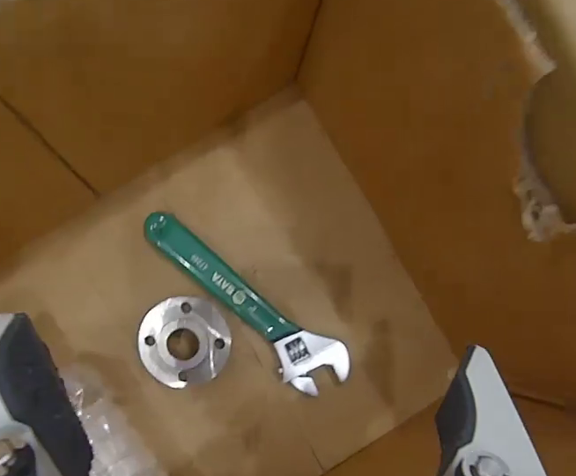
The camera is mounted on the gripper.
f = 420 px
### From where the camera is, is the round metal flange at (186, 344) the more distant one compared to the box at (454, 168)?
Yes.

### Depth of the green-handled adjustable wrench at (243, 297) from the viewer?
253 millimeters.

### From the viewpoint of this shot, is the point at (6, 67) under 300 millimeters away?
Yes.

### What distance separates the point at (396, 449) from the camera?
239 millimeters.

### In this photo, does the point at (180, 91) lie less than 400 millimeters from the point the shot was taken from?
Yes.

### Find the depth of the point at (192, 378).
244 millimeters.

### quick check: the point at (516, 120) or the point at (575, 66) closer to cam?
The point at (575, 66).

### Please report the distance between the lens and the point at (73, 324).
247 millimeters.

